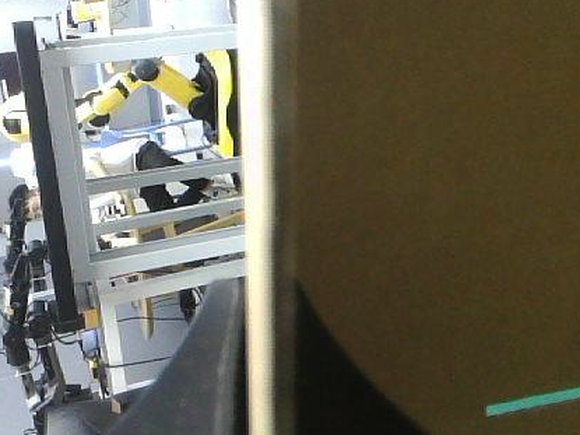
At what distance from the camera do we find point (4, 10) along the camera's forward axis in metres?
3.883

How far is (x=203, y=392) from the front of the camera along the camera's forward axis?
83mm

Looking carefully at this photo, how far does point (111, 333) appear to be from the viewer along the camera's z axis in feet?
6.019

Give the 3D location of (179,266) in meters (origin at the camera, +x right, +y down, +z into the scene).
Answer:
(-0.291, 0.129, 1.830)

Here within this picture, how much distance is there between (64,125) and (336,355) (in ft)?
4.888

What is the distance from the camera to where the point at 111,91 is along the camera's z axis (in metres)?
2.833

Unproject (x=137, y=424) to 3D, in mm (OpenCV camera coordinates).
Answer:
(-17, 22, 77)

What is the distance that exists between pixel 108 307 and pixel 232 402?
1796 mm

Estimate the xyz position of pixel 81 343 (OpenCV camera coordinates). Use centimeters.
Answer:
(-56.8, 34.2, 190.4)

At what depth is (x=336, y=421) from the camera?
0.077 metres

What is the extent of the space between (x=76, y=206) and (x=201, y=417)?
155.7 centimetres

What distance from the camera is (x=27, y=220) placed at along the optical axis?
2077mm

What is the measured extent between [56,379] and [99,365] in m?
0.130

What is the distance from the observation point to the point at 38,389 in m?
1.822

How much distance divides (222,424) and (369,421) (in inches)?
0.62

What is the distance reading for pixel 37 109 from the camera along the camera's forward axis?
144.7 cm

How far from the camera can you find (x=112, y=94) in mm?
2839
